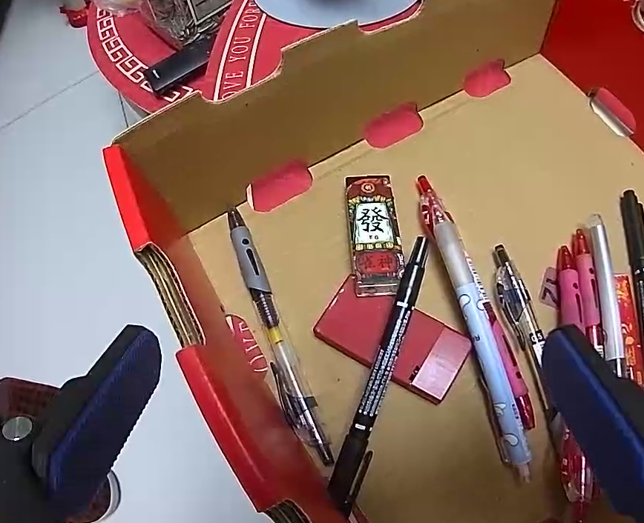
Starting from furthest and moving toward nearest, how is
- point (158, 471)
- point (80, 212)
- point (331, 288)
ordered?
1. point (80, 212)
2. point (158, 471)
3. point (331, 288)

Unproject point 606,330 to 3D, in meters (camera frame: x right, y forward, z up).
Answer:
(0.136, 0.189, -0.038)

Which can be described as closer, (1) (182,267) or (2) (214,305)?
(1) (182,267)

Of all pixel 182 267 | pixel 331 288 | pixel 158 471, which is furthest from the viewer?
pixel 158 471

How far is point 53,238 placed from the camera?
2.617 ft

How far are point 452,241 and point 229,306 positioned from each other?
11.7 cm

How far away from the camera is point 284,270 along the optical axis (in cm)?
23.8

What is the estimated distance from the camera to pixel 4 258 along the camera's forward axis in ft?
2.587

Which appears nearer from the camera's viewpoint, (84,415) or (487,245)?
(84,415)

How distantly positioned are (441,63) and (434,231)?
0.102 meters

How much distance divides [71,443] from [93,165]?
3.043 feet

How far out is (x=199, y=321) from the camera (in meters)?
0.155

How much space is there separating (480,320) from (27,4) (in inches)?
69.89

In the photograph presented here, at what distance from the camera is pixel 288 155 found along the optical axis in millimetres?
242

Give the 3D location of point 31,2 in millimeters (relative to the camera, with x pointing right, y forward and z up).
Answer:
(-1074, 1195, 878)

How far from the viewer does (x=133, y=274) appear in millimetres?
752

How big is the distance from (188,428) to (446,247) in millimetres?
590

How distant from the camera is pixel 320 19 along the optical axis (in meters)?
0.315

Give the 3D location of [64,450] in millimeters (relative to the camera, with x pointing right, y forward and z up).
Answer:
(-46, 67, -35)

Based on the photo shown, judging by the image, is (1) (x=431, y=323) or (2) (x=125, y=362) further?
(1) (x=431, y=323)

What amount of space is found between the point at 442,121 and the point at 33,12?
158.2cm

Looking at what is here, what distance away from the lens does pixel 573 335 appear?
3.85 inches

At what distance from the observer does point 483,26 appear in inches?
9.05
